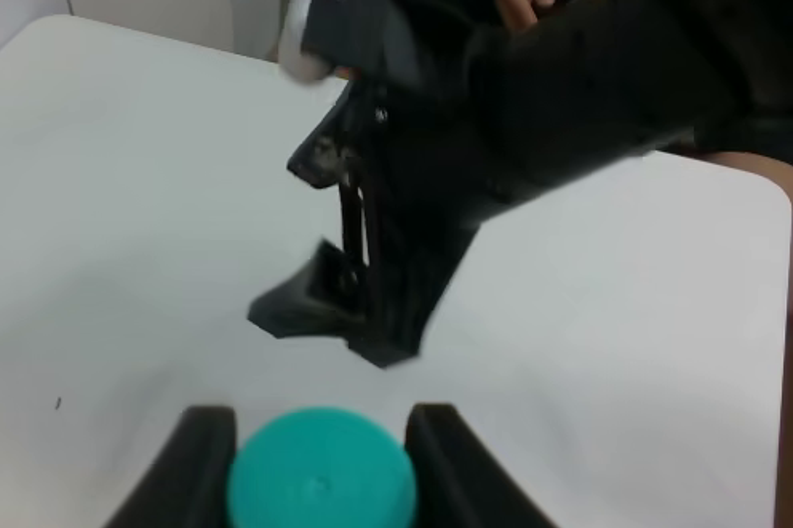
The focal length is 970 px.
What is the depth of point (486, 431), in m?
0.506
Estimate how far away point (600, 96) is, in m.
0.302
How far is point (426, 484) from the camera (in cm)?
10.4
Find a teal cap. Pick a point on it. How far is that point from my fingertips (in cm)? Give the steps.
Where the fingertips would meet: pixel (321, 475), depth: about 12.4 cm
Teal cap: pixel (320, 503), depth: about 9.7 cm
Forward = object depth - fingertip depth = 9.7 - 12.4 = -2.7 cm
Right of the fingertips: about -0.1 cm
Down from the fingertips: about -0.4 cm
Distance = sqrt(forward^2 + right^2 + down^2) = sqrt((-2.7)^2 + (-0.1)^2 + (-0.4)^2) = 2.7 cm
